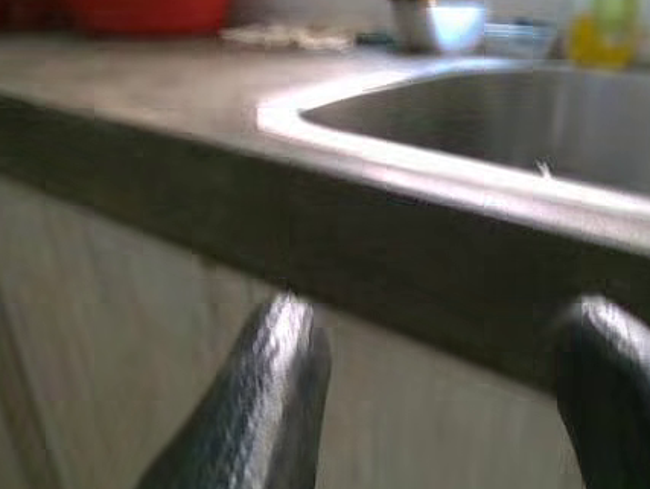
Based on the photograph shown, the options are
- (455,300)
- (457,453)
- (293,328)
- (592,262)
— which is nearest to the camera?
(293,328)

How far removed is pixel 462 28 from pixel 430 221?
1.792ft

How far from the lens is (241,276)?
0.409 metres

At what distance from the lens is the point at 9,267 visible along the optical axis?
2.289 feet

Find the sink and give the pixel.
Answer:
[629, 128]

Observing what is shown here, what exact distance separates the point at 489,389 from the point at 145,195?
0.828 feet

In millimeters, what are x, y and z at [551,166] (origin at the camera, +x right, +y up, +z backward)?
(268, 92, -707)

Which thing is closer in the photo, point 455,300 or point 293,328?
point 293,328

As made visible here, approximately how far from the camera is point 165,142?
0.380 m

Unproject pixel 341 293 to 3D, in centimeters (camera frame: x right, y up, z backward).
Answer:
(0.9, -2.6, -32.2)

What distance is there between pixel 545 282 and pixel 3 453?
33.69 inches

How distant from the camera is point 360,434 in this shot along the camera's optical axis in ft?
1.263

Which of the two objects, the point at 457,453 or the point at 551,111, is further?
the point at 551,111

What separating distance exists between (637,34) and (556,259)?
0.561 metres

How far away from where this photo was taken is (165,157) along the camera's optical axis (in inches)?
15.18

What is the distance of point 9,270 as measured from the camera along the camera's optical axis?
0.701 meters

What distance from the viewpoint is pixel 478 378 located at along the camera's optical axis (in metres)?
0.300

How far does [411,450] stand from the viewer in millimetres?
356
